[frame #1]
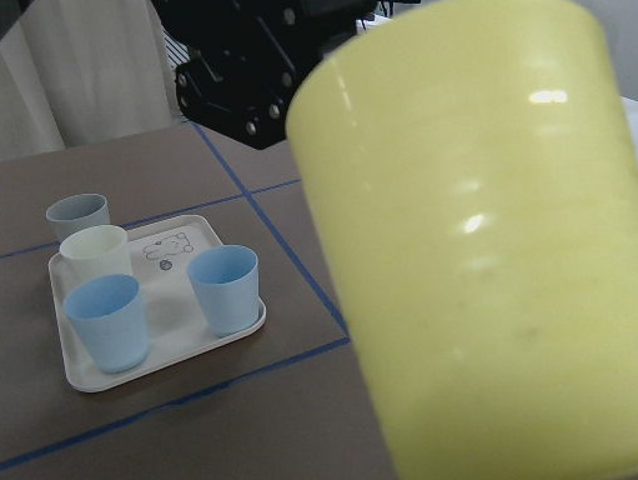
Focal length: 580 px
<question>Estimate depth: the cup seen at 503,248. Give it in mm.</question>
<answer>123 millimetres</answer>
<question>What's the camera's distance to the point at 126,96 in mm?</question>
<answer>1762 millimetres</answer>
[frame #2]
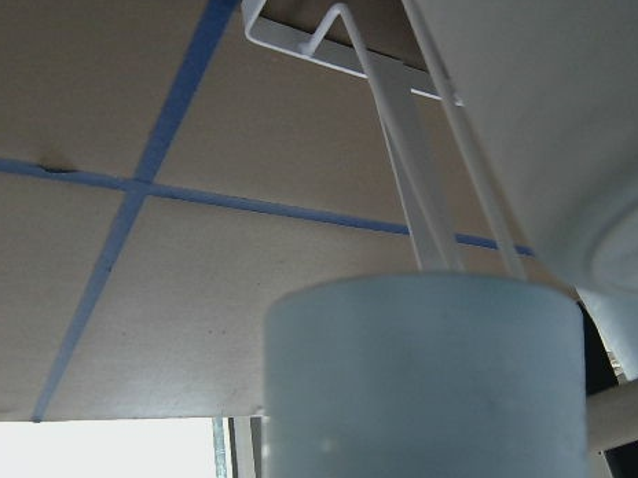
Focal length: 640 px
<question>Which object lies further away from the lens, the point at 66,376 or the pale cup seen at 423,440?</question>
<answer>the point at 66,376</answer>
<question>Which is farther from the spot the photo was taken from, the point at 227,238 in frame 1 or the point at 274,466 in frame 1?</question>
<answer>the point at 227,238 in frame 1</answer>
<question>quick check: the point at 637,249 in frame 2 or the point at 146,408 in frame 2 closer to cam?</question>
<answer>the point at 637,249 in frame 2</answer>
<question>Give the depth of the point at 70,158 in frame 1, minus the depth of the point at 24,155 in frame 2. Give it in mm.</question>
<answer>861 millimetres</answer>
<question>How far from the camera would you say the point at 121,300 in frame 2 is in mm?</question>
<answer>430 millimetres</answer>
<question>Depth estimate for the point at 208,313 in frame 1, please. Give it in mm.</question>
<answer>640 millimetres</answer>
